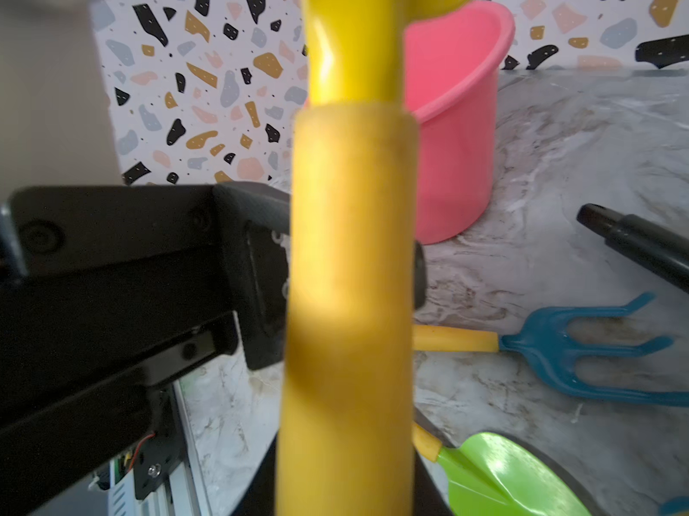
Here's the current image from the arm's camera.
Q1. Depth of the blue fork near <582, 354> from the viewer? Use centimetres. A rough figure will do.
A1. 24 centimetres

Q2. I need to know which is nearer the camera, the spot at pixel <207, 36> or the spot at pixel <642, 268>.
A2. the spot at pixel <642, 268>

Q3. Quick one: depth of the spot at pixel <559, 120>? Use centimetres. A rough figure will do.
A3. 39 centimetres

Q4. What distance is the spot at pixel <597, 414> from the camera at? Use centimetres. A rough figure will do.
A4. 22 centimetres

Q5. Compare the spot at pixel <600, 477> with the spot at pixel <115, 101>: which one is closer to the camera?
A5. the spot at pixel <600, 477>

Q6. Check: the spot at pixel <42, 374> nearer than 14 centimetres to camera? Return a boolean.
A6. true

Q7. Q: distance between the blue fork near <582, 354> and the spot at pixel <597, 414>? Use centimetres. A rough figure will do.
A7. 4 centimetres

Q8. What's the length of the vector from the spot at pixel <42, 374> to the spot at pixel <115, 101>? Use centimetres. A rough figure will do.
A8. 62 centimetres

